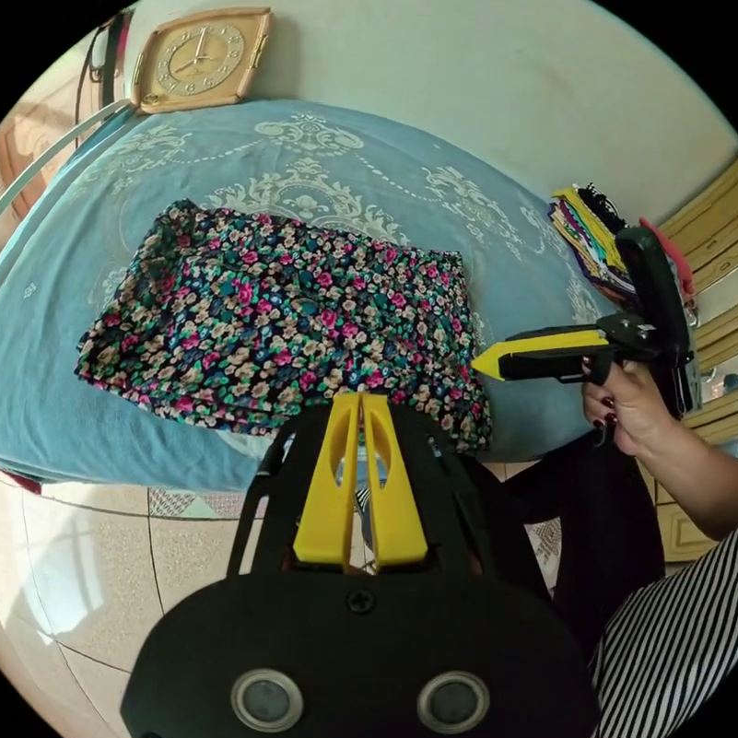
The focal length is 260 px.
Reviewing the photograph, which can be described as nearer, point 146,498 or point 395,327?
point 395,327

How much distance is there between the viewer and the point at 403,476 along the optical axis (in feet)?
0.26

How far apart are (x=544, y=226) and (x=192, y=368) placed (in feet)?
4.03

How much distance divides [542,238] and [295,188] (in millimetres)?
825

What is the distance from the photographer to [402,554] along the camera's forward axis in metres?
0.06

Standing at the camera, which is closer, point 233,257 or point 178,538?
point 233,257

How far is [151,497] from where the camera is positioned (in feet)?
2.03

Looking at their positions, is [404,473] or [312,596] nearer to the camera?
[312,596]

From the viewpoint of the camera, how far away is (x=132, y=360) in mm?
190

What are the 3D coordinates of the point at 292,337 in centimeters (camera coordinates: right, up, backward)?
(-7.6, 3.3, -25.4)

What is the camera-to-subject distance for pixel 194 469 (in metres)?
0.21

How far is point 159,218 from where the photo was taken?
220 mm

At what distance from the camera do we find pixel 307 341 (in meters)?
0.26

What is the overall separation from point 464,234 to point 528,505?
0.64 meters

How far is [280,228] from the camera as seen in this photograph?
11.54 inches

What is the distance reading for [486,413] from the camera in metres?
0.28

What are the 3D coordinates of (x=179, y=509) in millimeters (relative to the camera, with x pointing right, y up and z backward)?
(-648, -451, -646)

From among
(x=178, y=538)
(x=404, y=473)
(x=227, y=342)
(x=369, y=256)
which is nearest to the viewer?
(x=404, y=473)

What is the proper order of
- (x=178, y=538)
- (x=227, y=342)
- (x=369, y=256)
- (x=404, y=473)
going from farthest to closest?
(x=178, y=538), (x=369, y=256), (x=227, y=342), (x=404, y=473)

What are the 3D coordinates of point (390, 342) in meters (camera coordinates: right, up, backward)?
(0.023, 0.029, -0.281)

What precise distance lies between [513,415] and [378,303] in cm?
25.0

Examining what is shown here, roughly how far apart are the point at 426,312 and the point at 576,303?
66.2 cm

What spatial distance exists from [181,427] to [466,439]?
0.960 ft
